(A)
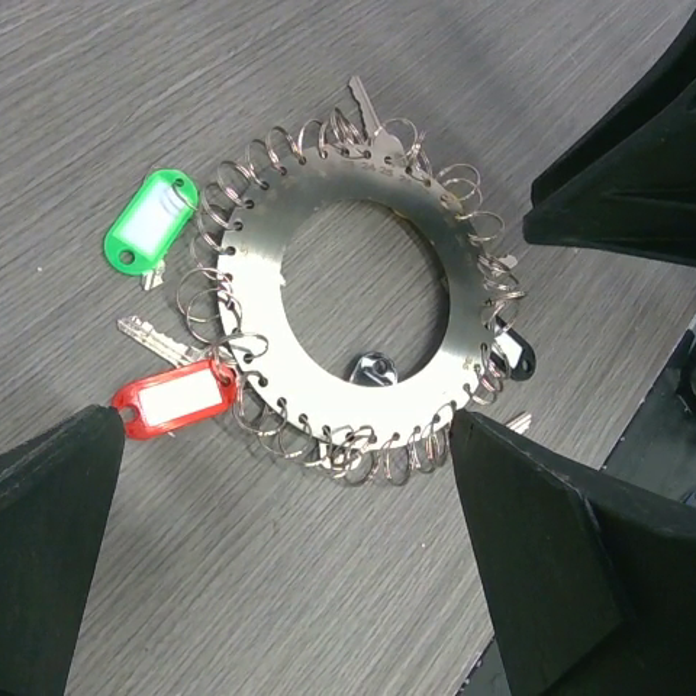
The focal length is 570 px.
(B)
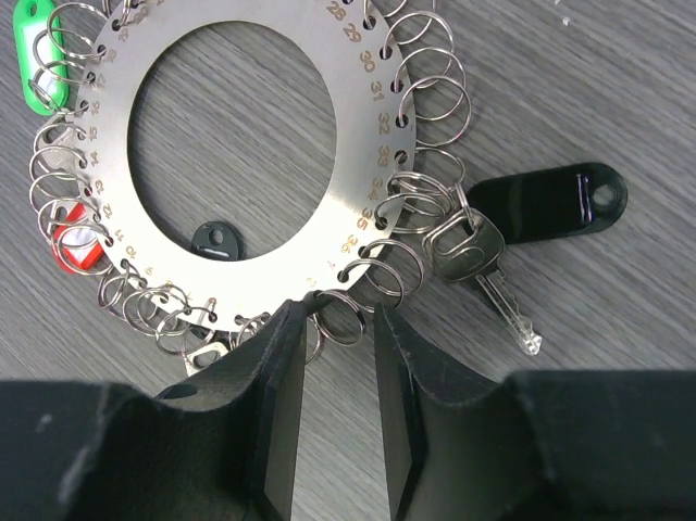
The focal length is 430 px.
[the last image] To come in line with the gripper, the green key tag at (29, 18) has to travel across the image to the right.
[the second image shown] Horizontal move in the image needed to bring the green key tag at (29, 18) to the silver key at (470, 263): right.
